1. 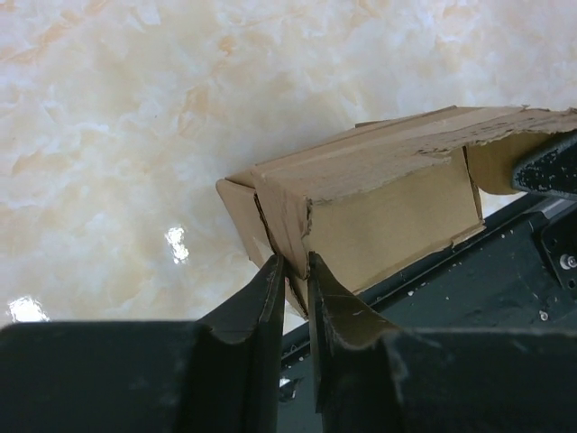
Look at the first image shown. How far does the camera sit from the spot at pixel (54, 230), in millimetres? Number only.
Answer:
222
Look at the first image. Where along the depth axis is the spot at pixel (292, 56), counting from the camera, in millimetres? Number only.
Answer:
268
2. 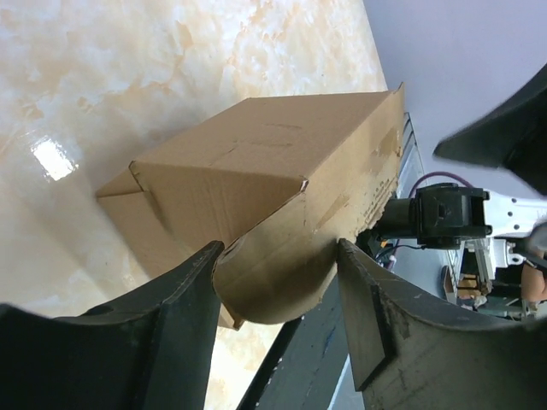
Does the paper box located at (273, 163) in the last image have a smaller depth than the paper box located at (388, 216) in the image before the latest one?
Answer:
yes
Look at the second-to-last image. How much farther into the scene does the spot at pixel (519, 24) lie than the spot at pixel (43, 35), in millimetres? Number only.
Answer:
97
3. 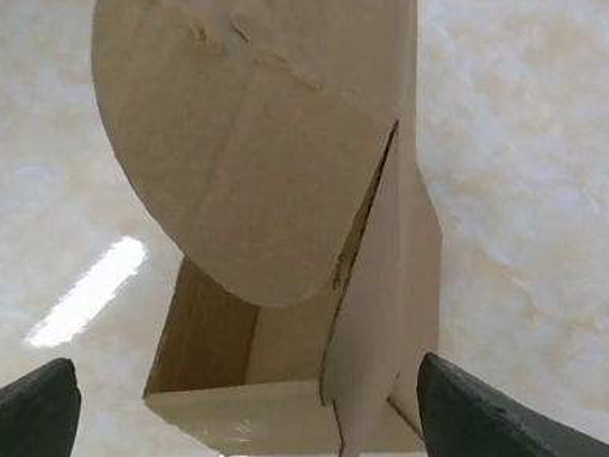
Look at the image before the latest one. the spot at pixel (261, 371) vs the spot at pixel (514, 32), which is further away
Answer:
spot at pixel (514, 32)
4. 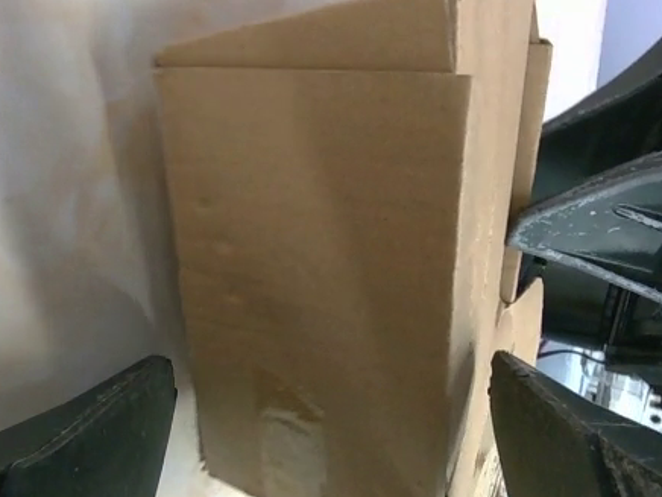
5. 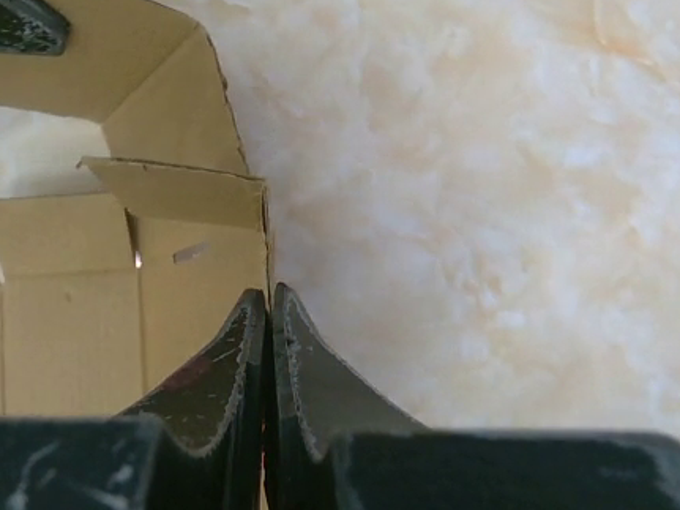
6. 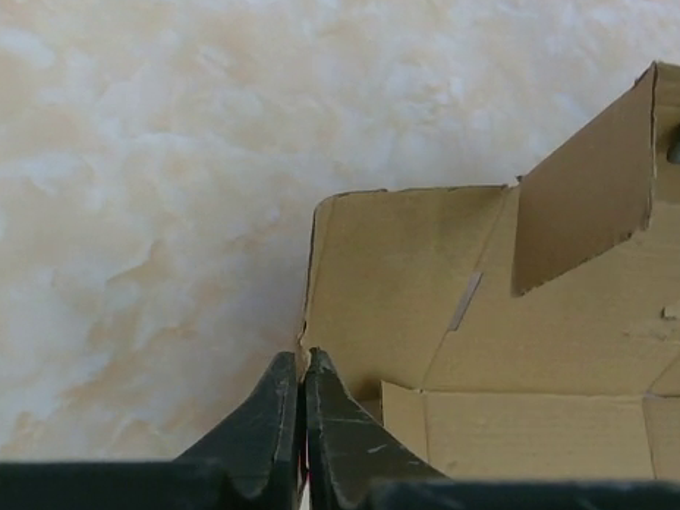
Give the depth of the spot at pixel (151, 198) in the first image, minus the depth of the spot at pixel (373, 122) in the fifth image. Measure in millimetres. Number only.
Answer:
-42
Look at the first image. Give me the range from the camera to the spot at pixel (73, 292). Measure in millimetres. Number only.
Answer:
222
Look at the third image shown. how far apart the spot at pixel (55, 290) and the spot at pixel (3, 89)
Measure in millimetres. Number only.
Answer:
144
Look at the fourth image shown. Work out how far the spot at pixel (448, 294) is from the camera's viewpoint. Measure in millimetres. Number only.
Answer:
101
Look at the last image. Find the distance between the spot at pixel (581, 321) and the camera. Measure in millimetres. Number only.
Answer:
219
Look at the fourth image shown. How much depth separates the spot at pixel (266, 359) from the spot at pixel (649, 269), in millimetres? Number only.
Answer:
80
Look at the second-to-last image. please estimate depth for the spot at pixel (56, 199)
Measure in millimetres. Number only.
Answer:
247
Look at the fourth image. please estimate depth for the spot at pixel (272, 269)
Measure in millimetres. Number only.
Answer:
123
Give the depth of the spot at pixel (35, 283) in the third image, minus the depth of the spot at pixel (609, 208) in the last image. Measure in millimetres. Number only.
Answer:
211
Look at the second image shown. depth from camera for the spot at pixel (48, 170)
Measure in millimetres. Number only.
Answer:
187
